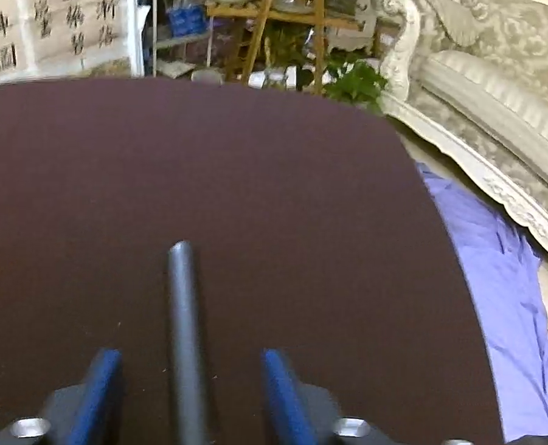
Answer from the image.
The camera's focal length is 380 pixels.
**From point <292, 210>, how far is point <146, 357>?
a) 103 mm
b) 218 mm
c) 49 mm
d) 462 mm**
a) 103 mm

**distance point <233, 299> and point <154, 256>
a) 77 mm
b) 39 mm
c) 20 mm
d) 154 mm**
b) 39 mm

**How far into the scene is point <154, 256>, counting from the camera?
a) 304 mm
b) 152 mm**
b) 152 mm

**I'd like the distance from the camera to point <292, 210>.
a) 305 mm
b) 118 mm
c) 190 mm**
c) 190 mm

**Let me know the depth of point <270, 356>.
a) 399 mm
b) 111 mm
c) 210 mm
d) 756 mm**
b) 111 mm

